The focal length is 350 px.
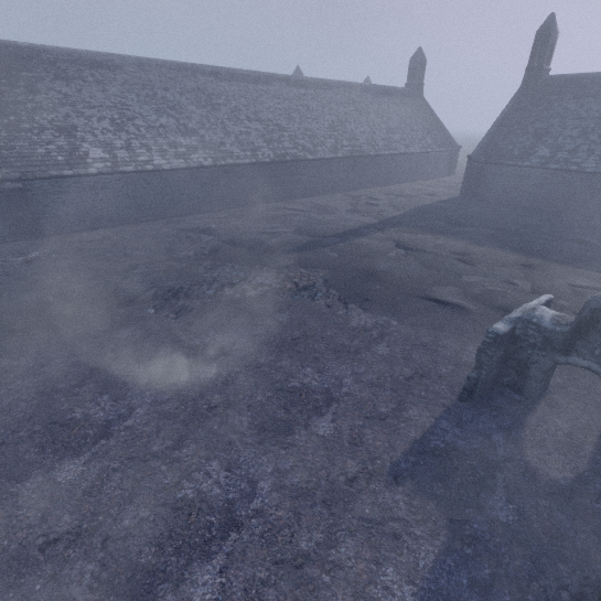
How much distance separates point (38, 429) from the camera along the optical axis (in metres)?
7.07

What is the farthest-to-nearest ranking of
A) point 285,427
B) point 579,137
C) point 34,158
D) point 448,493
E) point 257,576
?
point 579,137, point 34,158, point 285,427, point 448,493, point 257,576

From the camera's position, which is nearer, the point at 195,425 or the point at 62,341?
the point at 195,425

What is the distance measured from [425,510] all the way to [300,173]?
26.9 m

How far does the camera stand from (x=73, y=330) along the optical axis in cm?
1048

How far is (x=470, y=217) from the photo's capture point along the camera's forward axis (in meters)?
23.9

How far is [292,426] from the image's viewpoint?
7.19m

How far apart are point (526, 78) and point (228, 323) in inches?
1350

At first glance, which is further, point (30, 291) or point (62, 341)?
point (30, 291)

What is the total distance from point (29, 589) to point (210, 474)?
266cm

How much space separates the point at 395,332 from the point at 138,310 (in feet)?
27.1

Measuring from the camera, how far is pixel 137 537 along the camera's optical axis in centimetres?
519

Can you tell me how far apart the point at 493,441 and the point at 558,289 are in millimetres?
9588

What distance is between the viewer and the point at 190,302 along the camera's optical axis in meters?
12.2

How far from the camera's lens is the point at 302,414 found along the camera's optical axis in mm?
7498

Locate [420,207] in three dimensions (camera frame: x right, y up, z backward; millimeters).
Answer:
(8969, 6867, -26511)

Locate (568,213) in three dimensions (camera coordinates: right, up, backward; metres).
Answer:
(19.37, 6.26, -25.52)

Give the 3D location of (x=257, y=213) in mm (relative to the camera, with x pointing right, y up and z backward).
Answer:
(-2901, 5851, -24181)

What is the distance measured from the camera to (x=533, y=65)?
29501 millimetres

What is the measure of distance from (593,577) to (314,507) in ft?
13.1

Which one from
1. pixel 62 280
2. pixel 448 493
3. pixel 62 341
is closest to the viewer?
pixel 448 493

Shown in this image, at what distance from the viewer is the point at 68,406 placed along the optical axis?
7.66 m

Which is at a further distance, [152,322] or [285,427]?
[152,322]
